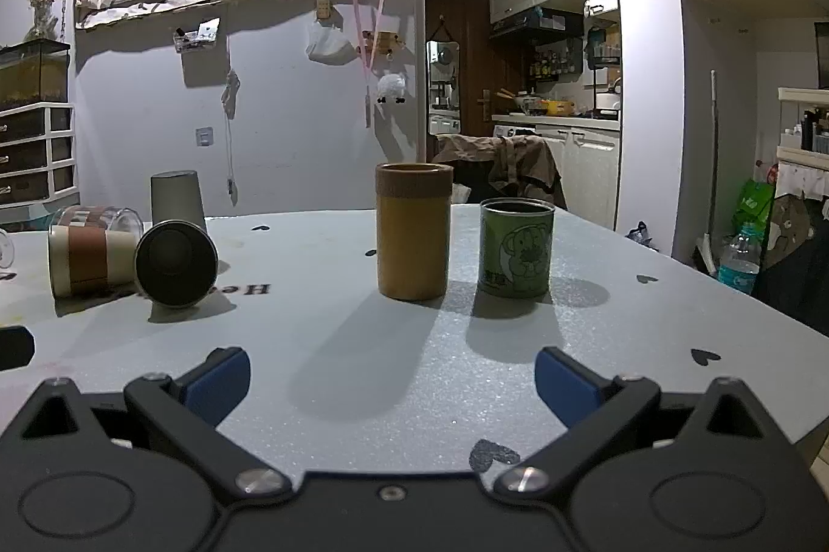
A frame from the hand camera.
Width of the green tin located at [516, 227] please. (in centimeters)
roughly 6.8cm

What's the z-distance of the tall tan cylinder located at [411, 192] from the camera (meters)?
roughly 0.398m

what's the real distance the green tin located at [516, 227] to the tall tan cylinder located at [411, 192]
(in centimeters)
roughly 10.1cm

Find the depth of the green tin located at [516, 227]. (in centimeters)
roughly 40.2cm

